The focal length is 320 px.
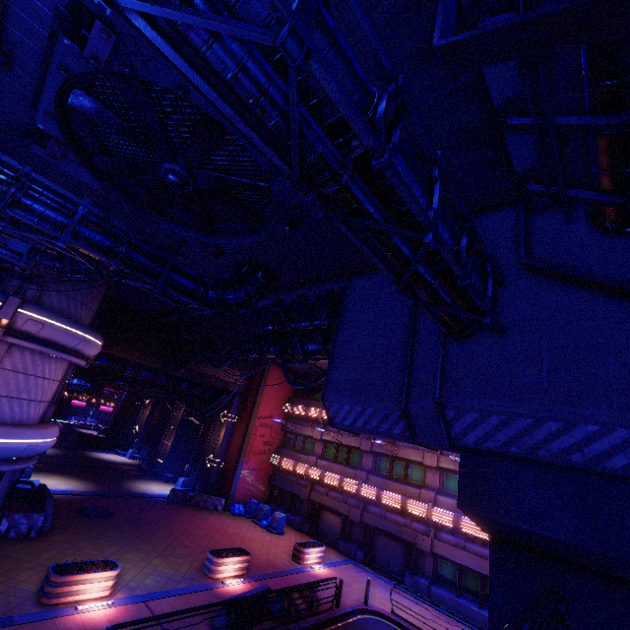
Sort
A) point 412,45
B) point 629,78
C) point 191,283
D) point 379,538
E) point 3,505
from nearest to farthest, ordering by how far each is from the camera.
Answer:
point 629,78, point 412,45, point 191,283, point 3,505, point 379,538

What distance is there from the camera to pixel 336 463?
25.6m

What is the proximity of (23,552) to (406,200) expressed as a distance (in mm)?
19527

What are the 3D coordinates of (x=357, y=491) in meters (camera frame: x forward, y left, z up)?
(22.44, -3.05, -12.59)

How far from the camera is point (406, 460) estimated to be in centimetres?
2203

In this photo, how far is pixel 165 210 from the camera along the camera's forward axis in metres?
9.07

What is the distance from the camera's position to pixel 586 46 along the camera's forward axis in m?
3.60

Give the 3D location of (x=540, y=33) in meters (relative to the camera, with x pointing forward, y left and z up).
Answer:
(2.54, -1.82, 2.27)

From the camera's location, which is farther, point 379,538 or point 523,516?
point 379,538

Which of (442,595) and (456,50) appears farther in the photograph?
(442,595)

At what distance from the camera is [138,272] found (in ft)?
27.9

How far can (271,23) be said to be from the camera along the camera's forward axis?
2.63 m

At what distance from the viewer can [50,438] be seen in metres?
14.2

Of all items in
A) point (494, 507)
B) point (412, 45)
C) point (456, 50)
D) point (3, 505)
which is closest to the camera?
point (456, 50)

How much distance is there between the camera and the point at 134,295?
66.4ft

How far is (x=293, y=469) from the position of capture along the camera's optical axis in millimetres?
26781

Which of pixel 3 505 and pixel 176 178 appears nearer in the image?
pixel 176 178

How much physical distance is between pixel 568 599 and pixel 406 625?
44.5 ft

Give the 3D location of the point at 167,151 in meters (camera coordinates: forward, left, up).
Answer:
(6.56, 3.06, 3.41)

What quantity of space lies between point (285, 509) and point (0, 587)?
1925cm

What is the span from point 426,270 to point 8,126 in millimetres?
9239

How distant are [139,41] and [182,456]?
115 ft

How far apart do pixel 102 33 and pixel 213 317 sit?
53.0ft
